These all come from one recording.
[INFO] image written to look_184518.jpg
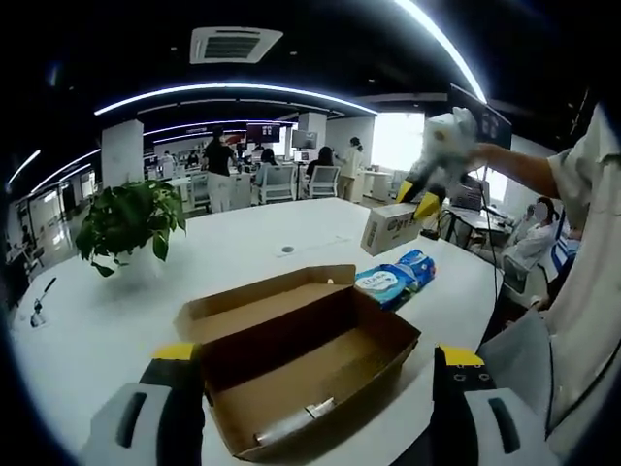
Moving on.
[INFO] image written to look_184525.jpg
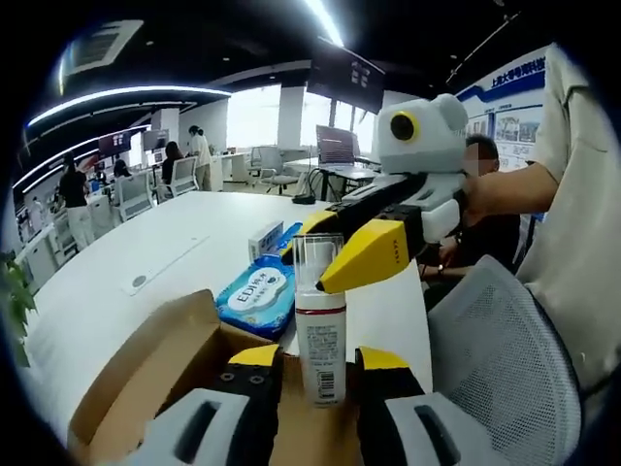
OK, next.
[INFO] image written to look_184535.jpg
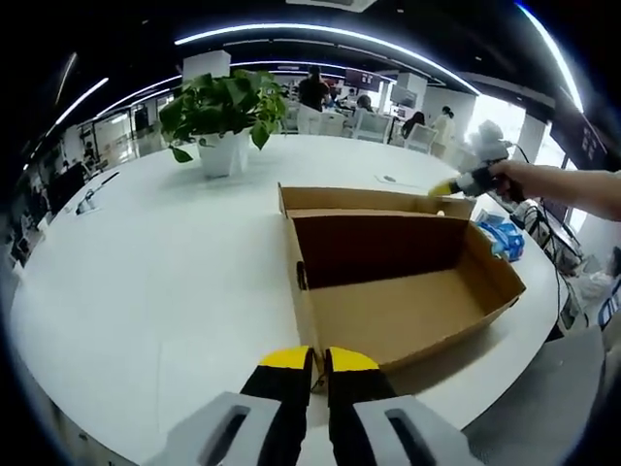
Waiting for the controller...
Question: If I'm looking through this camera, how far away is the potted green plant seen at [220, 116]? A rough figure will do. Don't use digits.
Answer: thirty-two centimetres

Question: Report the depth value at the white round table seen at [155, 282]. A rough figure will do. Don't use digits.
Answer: twenty-two centimetres

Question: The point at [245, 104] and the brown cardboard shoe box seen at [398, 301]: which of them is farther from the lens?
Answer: the point at [245, 104]

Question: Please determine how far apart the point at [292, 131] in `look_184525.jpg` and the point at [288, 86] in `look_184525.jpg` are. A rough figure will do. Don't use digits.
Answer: one hundred eighteen centimetres

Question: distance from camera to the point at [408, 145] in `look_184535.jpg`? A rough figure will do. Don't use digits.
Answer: two hundred fifty-three centimetres

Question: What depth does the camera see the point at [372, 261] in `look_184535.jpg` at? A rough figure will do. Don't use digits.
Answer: twenty-seven centimetres

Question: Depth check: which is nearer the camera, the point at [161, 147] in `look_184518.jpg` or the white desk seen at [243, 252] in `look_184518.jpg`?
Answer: the white desk seen at [243, 252] in `look_184518.jpg`

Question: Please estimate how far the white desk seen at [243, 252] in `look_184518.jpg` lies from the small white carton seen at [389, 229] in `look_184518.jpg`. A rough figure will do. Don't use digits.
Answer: fifty-one centimetres

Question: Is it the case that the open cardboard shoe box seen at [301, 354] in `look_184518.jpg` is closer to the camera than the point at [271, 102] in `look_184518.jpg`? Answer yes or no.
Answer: yes

